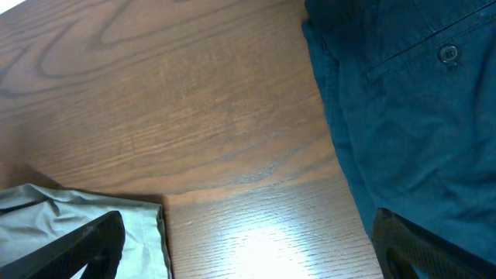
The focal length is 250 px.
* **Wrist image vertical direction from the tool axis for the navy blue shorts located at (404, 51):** Up.
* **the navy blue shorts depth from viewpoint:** 23.0 centimeters.
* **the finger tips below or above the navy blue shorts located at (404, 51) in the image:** Below.
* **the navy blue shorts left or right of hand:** Right.
